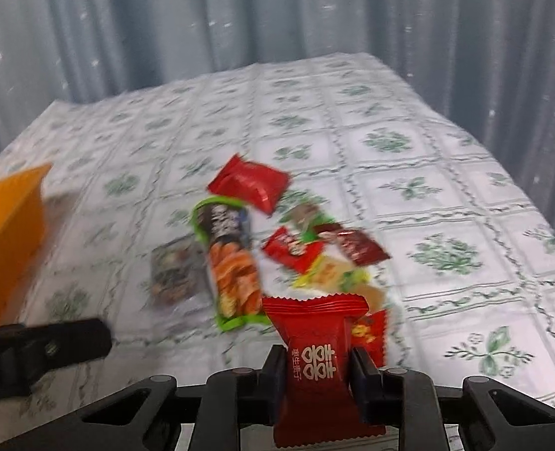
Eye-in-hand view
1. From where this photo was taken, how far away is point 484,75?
Estimated at 76.6 centimetres.
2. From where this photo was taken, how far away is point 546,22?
Estimated at 72.0 centimetres.
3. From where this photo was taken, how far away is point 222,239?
Estimated at 26.1 centimetres.
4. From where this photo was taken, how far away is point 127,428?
Estimated at 6.2 centimetres.
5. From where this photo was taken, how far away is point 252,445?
Estimated at 15.0 centimetres.
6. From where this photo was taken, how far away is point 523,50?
Estimated at 76.7 centimetres.
